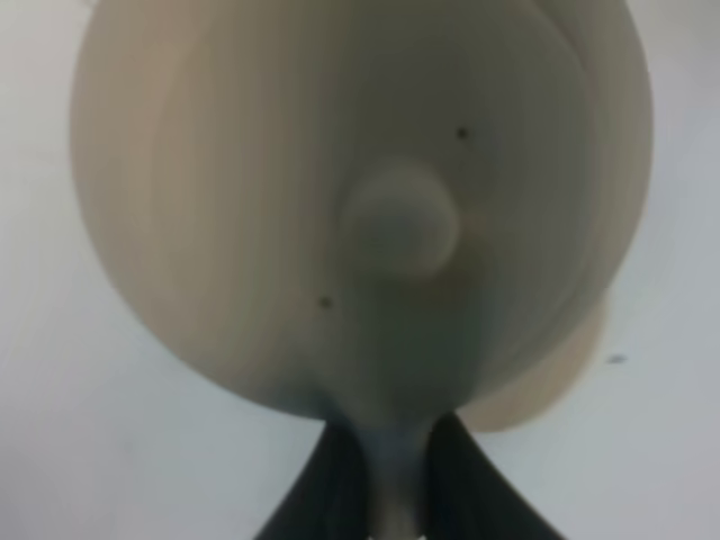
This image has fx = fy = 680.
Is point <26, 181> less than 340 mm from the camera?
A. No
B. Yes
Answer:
B
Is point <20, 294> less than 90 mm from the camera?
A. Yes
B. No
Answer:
B
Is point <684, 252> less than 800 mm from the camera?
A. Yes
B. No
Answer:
A
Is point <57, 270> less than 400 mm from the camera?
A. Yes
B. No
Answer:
A
